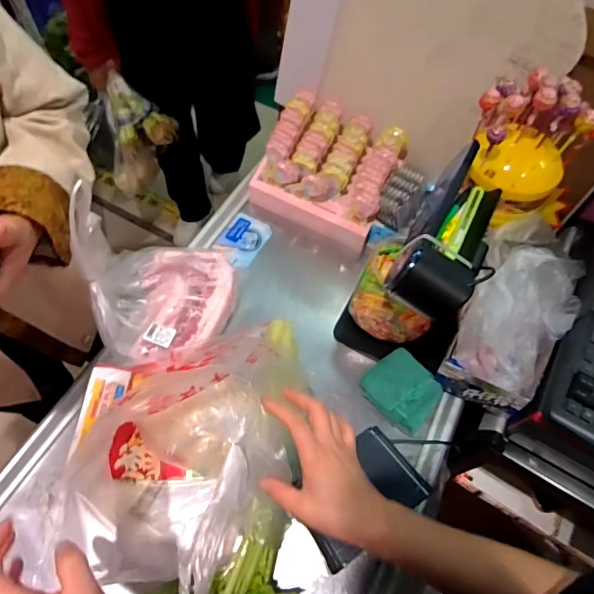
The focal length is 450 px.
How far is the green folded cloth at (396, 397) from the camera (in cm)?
67.9
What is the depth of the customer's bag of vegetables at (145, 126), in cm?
138.1
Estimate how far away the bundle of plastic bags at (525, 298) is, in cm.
65.4
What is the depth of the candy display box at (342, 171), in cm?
80.4
